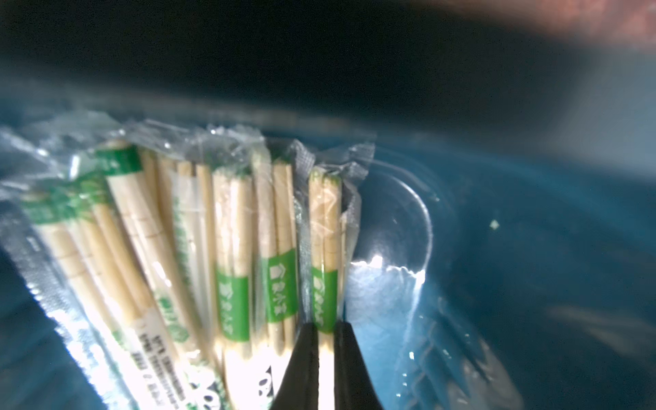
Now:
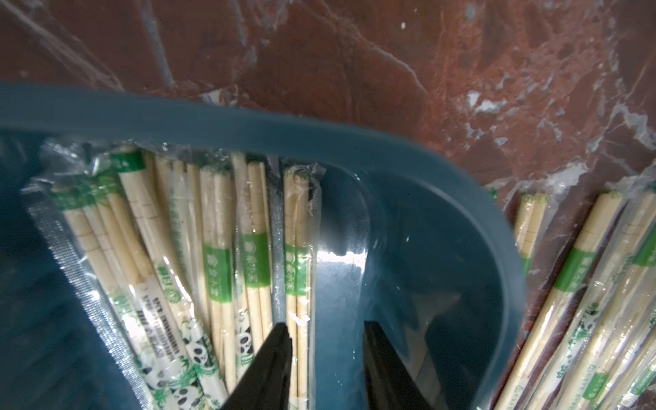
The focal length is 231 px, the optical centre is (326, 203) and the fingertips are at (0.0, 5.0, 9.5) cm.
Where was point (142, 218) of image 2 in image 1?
[139, 236]
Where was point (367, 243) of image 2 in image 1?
[425, 264]
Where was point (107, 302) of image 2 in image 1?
[97, 340]
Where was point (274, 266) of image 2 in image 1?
[300, 292]
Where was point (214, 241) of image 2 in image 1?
[229, 267]
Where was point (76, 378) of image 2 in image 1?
out of view
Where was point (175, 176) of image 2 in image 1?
[180, 181]
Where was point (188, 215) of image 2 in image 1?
[198, 233]
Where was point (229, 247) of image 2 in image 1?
[248, 274]
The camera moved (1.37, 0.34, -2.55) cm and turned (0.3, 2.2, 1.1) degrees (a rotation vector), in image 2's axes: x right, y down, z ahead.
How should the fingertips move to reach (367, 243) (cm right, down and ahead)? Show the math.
In image 1: (425, 264)
Lens distortion: small
With the camera's turn undone = (425, 264) rotated by (-0.3, -2.2, -1.1) degrees = (416, 263)
Shift in x = 416 - 367 = 49 px
Pixels from centre = 416 - 326 = 90 px
Depth = (focal length * move right - pixels from centre * move ahead) / shift = (231 * 1.37 - 90 * (-2.55)) / 49 = (316.47 - (-229.5)) / 49 = 545.97 / 49 = 11.1 cm
Right of the camera = (x - centre x) * depth / focal length = (367 - 326) * 11.1 / 231 = 2.0 cm
Down from the camera = (y - centre y) * depth / focal length = (243 - 203) * 11.1 / 231 = 1.9 cm
From the fingertips = (right, down, depth) - fingertips = (2.0, 1.9, 11.1) - (0.0, 5.0, 9.5) = (2.0, -3.1, 1.6) cm
If I closed now, would that point be between the fingertips? no
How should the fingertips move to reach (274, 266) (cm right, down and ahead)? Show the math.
In image 1: (300, 292)
Lens distortion: small
With the camera's turn undone = (300, 292) rotated by (-0.3, -2.2, -1.1) degrees = (293, 294)
Shift in y = 294 - 266 = 28 px
Pixels from centre = 294 - 203 = 91 px
Depth = (focal length * move down - pixels from centre * move ahead) / shift = (231 * 0.34 - 91 * (-2.55)) / 28 = (78.54 - (-232.05)) / 28 = 310.59 / 28 = 11.1 cm
Right of the camera: about -2.5 cm
Down from the camera: about 2.8 cm
From the fingertips = (right, down, depth) - fingertips = (-2.5, 2.8, 11.1) - (0.0, 5.0, 9.5) = (-2.5, -2.2, 1.6) cm
If I closed now, would that point be between the fingertips? no
